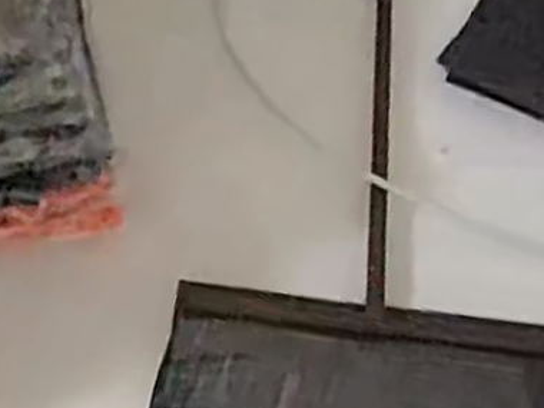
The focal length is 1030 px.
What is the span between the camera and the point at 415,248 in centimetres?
54.3

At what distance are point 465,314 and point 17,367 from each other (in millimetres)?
225

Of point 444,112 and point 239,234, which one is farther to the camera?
point 444,112

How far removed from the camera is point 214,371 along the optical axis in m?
0.49

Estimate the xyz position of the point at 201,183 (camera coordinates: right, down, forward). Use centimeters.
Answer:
(-3.7, -1.1, 54.1)

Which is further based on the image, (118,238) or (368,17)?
(368,17)

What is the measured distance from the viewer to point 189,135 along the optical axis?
1.823ft

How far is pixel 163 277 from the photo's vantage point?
0.52m

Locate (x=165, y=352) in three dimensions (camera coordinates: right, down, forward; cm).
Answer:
(-5.2, 7.2, 49.7)

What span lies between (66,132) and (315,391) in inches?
6.56

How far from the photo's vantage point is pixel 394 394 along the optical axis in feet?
1.59

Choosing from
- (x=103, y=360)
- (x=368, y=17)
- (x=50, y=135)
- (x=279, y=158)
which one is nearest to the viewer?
(x=50, y=135)

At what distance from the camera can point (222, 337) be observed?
0.50 meters

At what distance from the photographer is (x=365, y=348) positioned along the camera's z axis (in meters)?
0.50

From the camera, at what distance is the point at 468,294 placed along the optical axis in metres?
0.53

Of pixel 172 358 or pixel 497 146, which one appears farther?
pixel 497 146

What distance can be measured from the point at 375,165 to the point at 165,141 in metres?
0.11

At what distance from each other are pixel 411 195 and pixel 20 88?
23.1 centimetres

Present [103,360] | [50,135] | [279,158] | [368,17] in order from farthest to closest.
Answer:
[368,17], [279,158], [103,360], [50,135]

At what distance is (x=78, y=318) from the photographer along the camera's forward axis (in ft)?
1.67

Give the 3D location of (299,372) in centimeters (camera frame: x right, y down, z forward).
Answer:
(1.3, 8.1, 49.0)

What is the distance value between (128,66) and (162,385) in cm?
18.7

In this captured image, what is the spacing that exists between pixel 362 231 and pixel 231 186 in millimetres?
73
